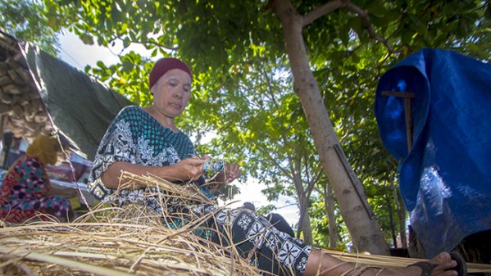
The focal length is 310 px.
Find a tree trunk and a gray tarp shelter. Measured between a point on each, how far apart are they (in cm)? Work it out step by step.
Tree trunk: pixel (328, 135), depth ≈ 232.6 cm
Gray tarp shelter: pixel (74, 100), depth ≈ 315.9 cm
Difference in the image plane ≈ 239.8 cm
Depth difference = 315.9 − 232.6 = 83.3 cm
Straight-line distance = √(difference in the image plane² + depth difference²) = √(239.8² + 83.3²) = 253.9 cm
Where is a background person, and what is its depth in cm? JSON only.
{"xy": [32, 187], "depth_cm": 269.4}
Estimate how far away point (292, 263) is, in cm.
136.6
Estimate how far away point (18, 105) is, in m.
3.73
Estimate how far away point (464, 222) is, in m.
1.60
